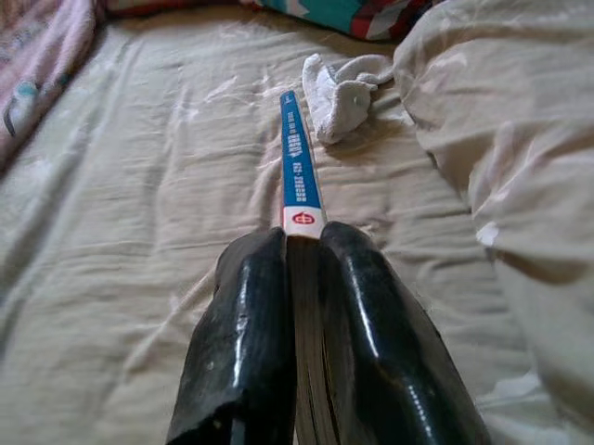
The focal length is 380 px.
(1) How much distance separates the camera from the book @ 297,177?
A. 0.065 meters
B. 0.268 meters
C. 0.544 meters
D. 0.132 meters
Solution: D
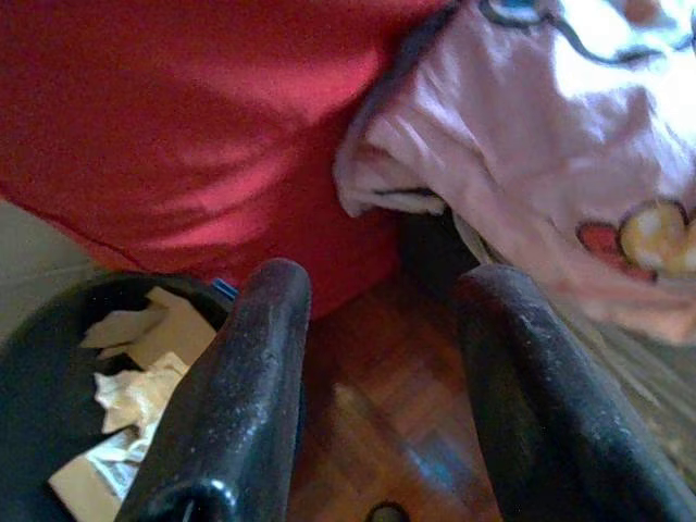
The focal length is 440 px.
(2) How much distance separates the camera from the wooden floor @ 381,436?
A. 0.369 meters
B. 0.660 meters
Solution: B
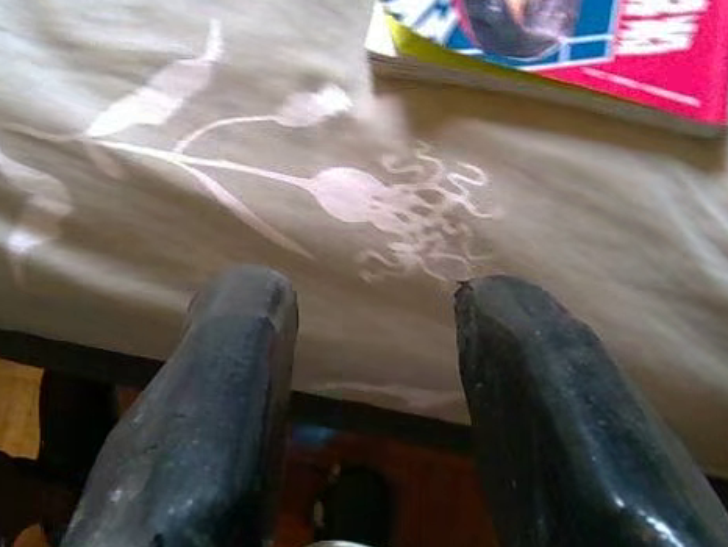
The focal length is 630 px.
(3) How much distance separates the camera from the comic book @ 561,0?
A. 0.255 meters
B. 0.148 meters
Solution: A
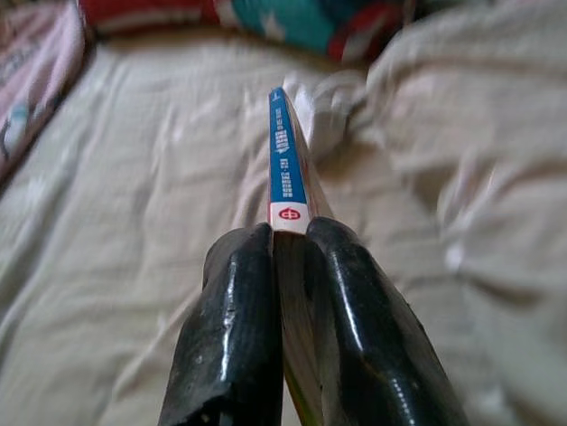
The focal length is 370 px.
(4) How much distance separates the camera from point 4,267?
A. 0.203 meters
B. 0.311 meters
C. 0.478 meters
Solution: C
